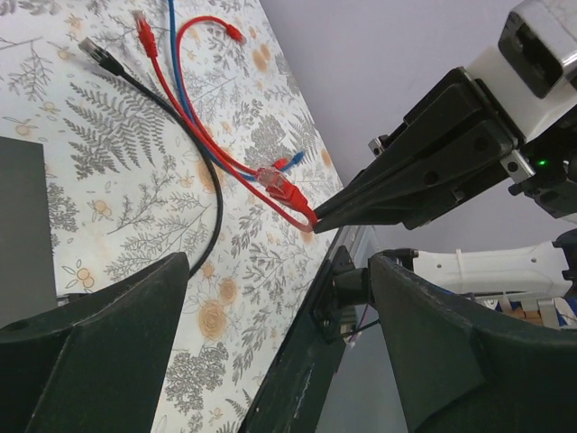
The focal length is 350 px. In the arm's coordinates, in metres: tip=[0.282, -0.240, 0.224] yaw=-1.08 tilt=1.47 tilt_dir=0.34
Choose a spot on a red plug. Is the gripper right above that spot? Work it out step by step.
Red plug: pixel (142, 27)
Going straight down, the gripper lands at: (50, 323)
Error right in the image ≈ -0.014 m, ignoring height (the point only appears right of the landing spot because of the viewpoint)
Error up in the image ≈ 0.310 m
Image right, in the arm's axes = (cos(yaw), sin(yaw)) = (cos(-1.08), sin(-1.08)) = (0.471, -0.882)
Image up, in the arm's axes = (-sin(yaw), cos(yaw)) = (0.882, 0.471)
Move = error right * image right + error up * image up = -0.014 * (0.471, -0.882) + 0.310 * (0.882, 0.471) = (0.267, 0.158) m
Goal = tip + move = (0.282, -0.240) + (0.267, 0.158) = (0.549, -0.082) m
Distance to move = sqrt(0.267^2 + 0.158^2) = 0.310 m
Lined up (within 0.02 m)? 0.310 >= 0.02, so no
